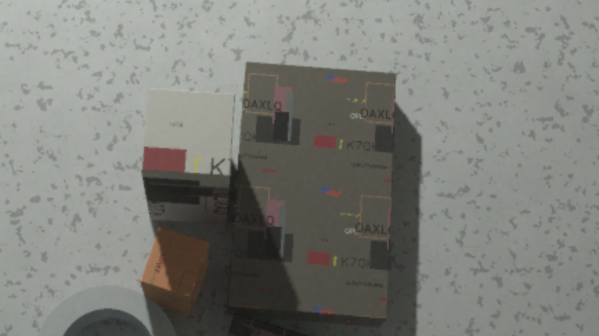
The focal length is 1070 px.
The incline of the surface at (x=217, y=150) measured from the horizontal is 0°.
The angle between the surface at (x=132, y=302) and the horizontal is 0°.
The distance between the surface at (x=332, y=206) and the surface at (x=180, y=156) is 6.2 inches.
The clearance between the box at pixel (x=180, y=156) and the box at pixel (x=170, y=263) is 1.0 inches.
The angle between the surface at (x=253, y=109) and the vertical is 90°.
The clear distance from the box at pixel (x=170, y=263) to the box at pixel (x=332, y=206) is 0.7 inches.
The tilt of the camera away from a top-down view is 18°.
